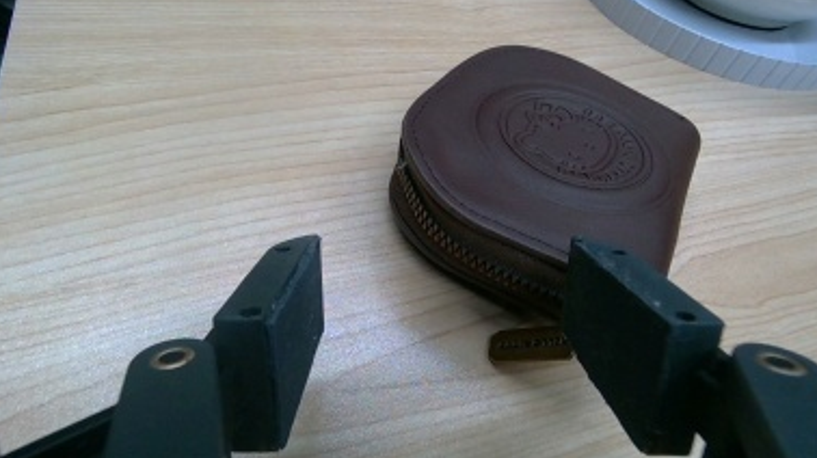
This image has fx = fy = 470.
The breadth of the brown leather zip pouch at (547,156) is about 0.085m.
The distance between the lens and the brown leather zip pouch at (547,156) is 0.138m.
